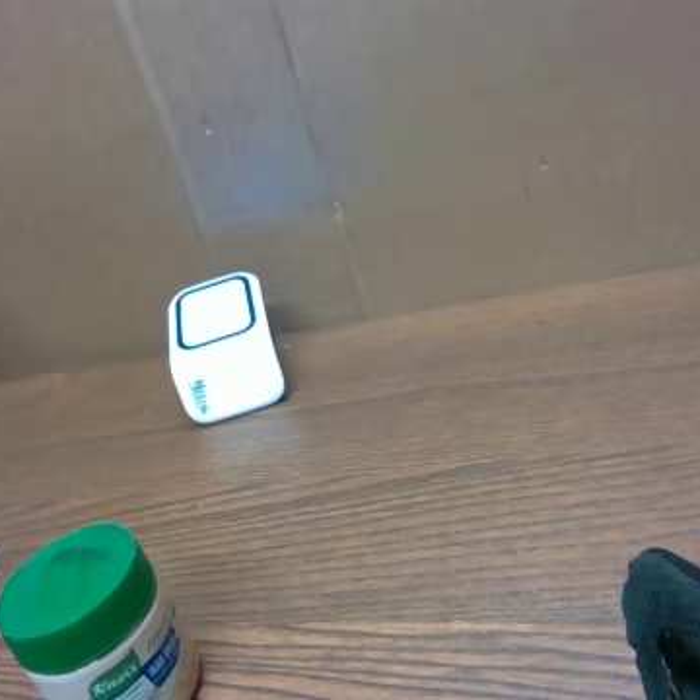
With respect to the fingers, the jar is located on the left.
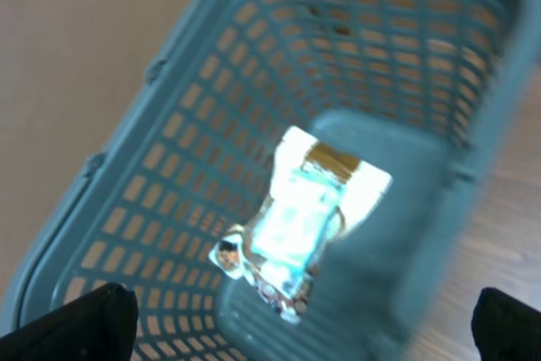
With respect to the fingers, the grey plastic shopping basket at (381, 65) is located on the right.
